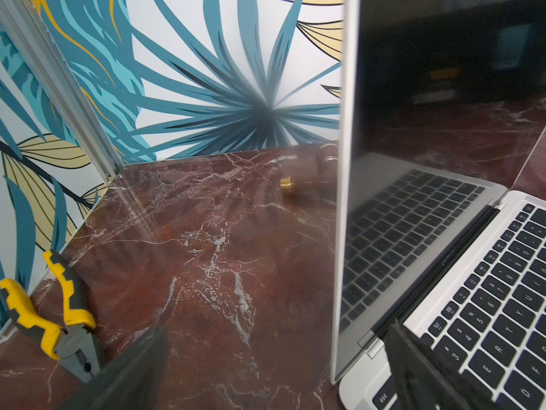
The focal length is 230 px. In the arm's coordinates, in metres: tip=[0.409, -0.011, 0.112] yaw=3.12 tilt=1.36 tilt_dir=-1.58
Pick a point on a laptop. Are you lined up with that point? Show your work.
Laptop: at (461, 258)
Going straight down, the gripper lands at: (284, 402)
Offset right in the picture ≈ 0.171 m
Offset up in the picture ≈ 0.094 m
Picture right, in the arm's axes = (cos(yaw), sin(yaw)) = (cos(3.12), sin(3.12)) = (-1.000, 0.022)
Picture up, in the arm's axes = (-sin(yaw), cos(yaw)) = (-0.022, -1.000)
Move = offset right * picture right + offset up * picture up = 0.171 * (-1.000, 0.022) + 0.094 * (-0.022, -1.000) = (-0.173, -0.090) m
Target = tip + move = (0.409, -0.011) + (-0.173, -0.090) = (0.236, -0.101) m
Distance to move = sqrt((-0.173)^2 + (-0.090)^2) = 0.195 m
Lined up (within 0.02 m)? 0.195 >= 0.02, so no
